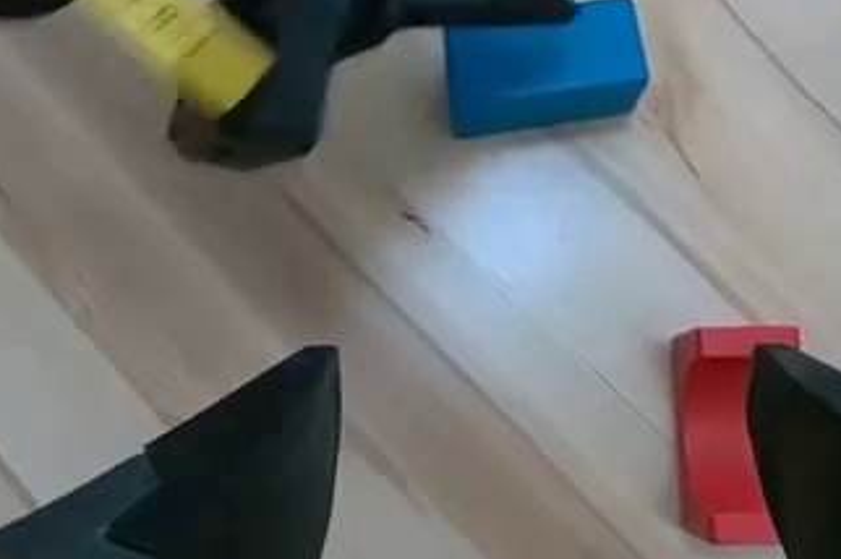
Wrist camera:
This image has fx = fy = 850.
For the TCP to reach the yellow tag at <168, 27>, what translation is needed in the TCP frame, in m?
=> 0.070 m to the left; 0.036 m up; 0.078 m forward
